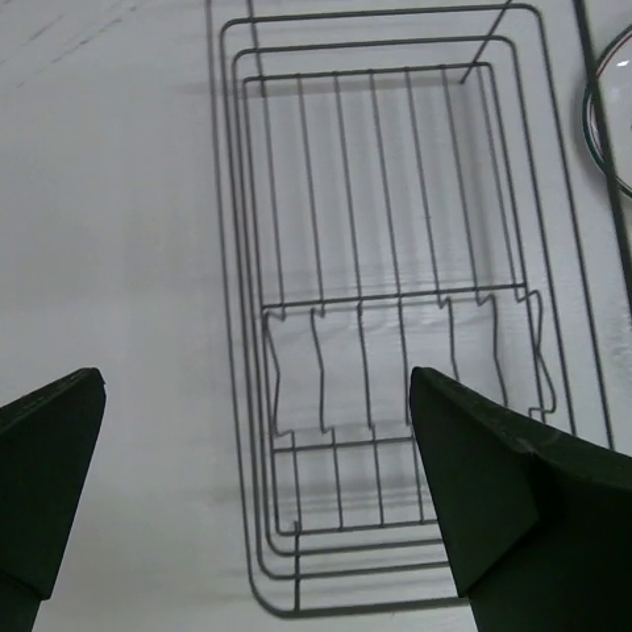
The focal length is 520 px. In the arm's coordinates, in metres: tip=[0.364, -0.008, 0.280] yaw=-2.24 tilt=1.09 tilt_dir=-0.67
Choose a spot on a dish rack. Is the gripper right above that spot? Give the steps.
Dish rack: pixel (402, 187)
Going straight down, the gripper lands at: (266, 411)
Offset right in the image ≈ 0.115 m
Offset up in the image ≈ 0.183 m
Image right, in the arm's axes = (cos(yaw), sin(yaw)) = (cos(-2.24), sin(-2.24)) = (-0.620, -0.784)
Image up, in the arm's axes = (-sin(yaw), cos(yaw)) = (0.784, -0.620)
Move = offset right * image right + offset up * image up = 0.115 * (-0.620, -0.784) + 0.183 * (0.784, -0.620) = (0.072, -0.204) m
Goal = tip + move = (0.364, -0.008) + (0.072, -0.204) = (0.436, -0.212) m
Length of the move = sqrt(0.072^2 + (-0.204)^2) = 0.216 m
Lined up (within 0.02 m)? 0.216 >= 0.02, so no
